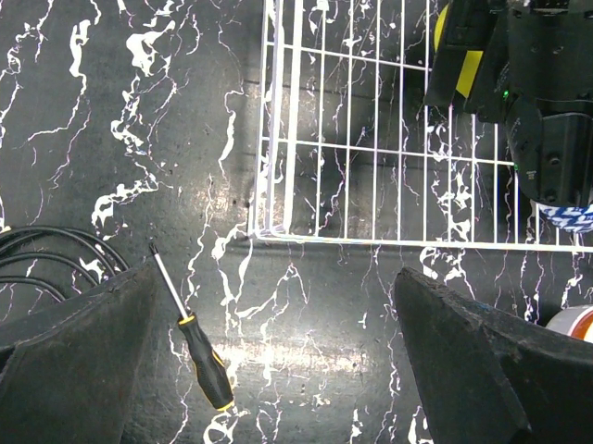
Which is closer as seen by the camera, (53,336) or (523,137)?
(53,336)

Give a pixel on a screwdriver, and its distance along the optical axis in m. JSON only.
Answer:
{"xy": [194, 344], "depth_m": 0.342}

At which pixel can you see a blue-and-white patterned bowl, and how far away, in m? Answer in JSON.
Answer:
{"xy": [576, 217], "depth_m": 0.396}

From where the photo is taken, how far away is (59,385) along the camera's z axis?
0.083 meters

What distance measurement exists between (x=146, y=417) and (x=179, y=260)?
0.457 ft

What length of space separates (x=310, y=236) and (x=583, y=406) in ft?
0.970

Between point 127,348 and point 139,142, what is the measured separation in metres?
0.272

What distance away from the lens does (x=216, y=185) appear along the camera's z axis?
0.369m

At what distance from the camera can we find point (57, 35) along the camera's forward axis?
339mm

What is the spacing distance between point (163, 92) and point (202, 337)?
0.735ft

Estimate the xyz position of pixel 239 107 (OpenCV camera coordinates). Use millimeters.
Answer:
(-55, -109, 380)

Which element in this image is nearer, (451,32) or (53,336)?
(53,336)

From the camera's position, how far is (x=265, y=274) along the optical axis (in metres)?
0.377

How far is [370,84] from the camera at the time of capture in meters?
0.420

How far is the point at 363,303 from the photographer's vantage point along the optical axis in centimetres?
40.3

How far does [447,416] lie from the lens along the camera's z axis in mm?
106

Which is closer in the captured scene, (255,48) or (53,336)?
(53,336)

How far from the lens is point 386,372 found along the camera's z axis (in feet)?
1.329

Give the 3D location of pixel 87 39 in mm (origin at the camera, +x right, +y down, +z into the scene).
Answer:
(-185, -162, 345)
